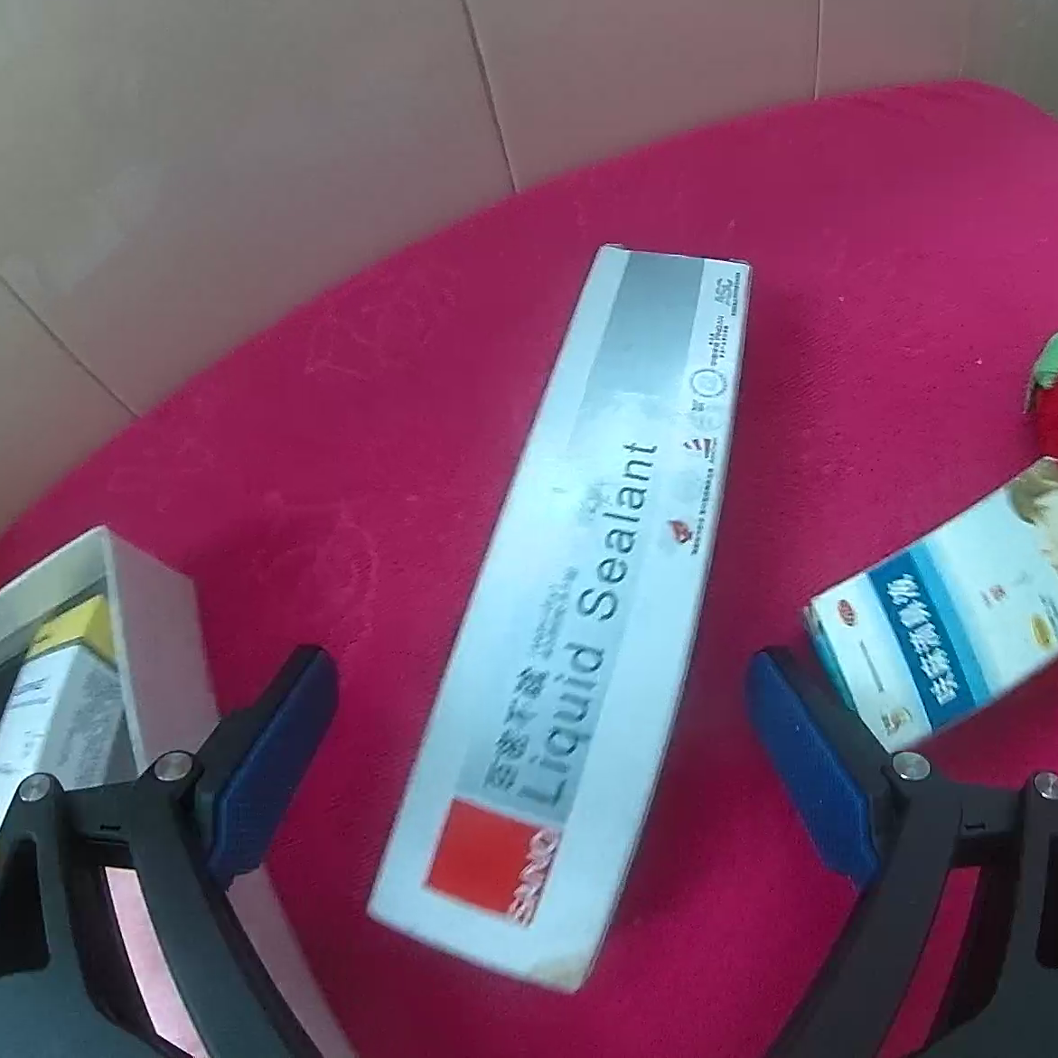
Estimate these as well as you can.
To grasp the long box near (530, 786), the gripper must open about 0.043 m.
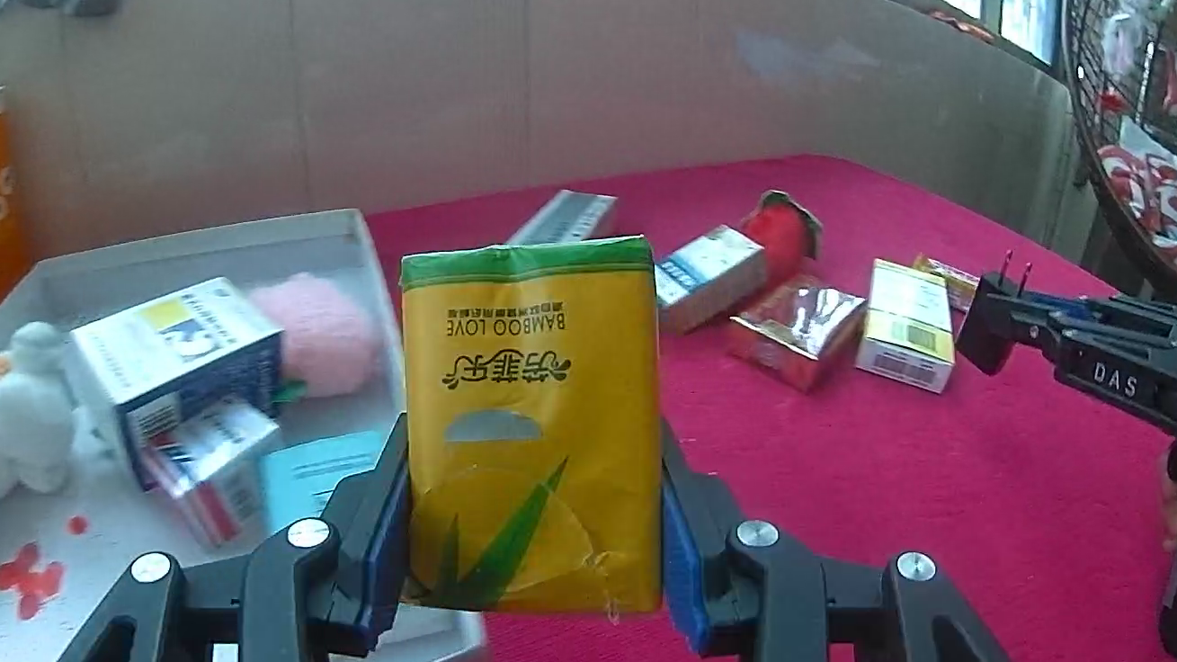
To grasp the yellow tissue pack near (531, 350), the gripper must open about 0.046 m.
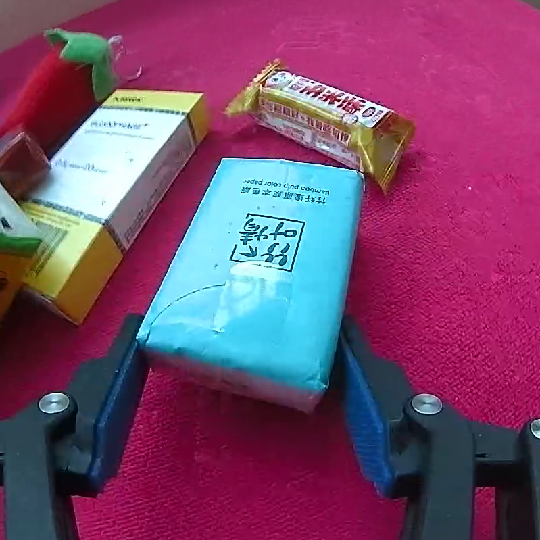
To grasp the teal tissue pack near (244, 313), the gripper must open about 0.048 m.
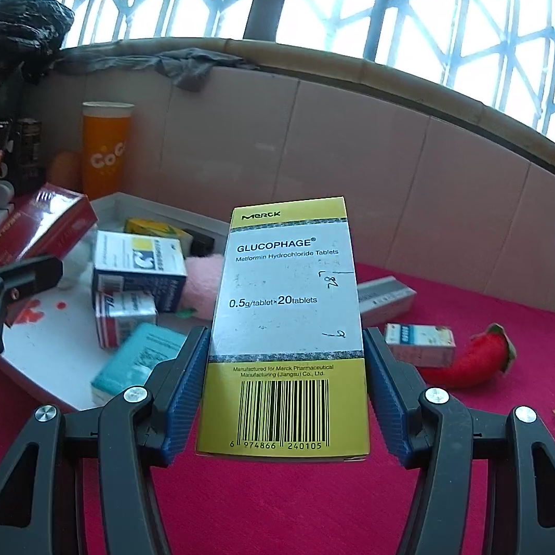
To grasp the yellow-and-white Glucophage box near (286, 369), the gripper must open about 0.053 m.
